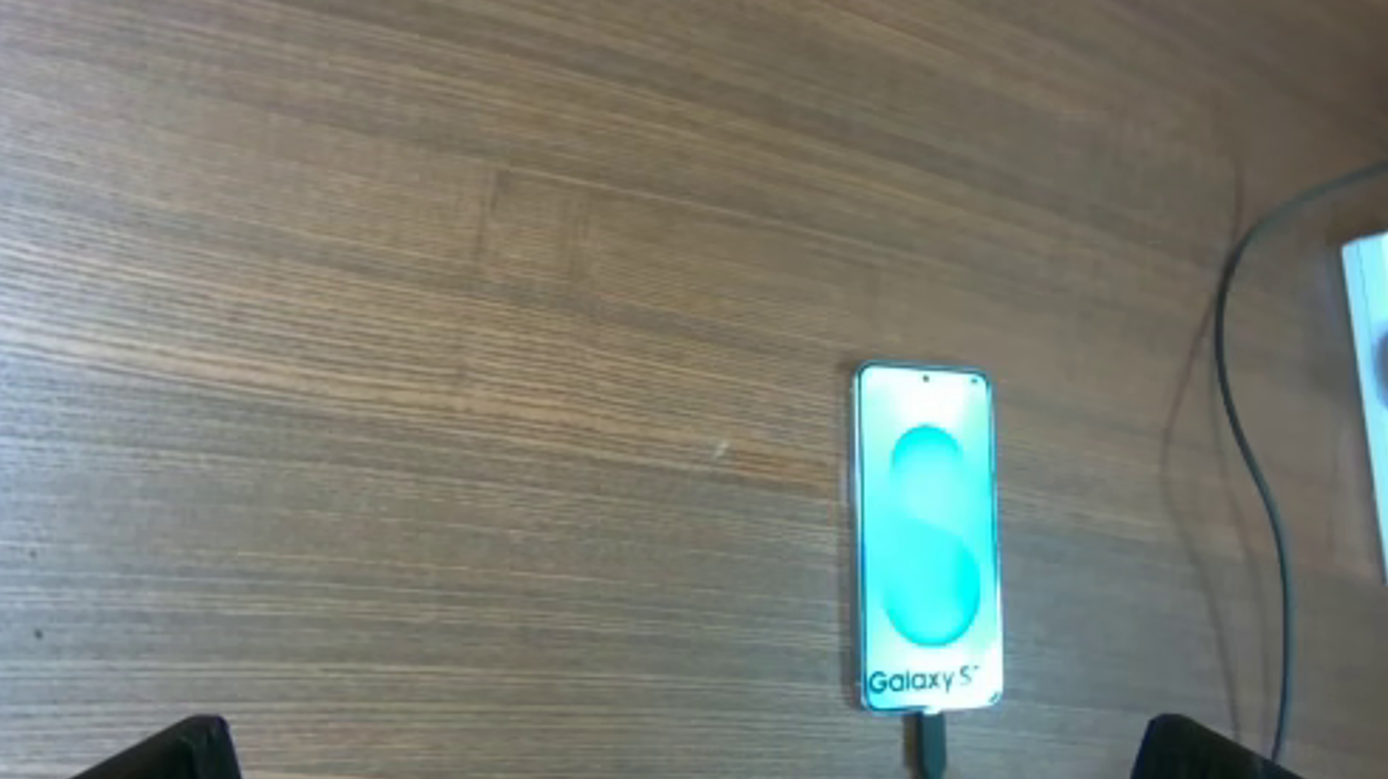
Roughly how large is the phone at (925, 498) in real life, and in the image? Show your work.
True size ~ 14.5 cm
Edges: (921, 367), (934, 710)
Apparent size = sqrt((934 - 921)**2 + (710 - 367)**2) = 343 px
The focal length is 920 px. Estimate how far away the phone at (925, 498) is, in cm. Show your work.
Distance = focal length * true size / apparent size = 920 * 14.5 / 343 = 38.9 cm
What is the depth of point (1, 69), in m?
0.291
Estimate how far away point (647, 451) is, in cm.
35.8
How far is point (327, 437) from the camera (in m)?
0.314
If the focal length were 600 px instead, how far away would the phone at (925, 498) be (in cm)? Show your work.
Distance = focal length * true size / apparent size = 600 * 14.5 / 343 = 25.4 cm
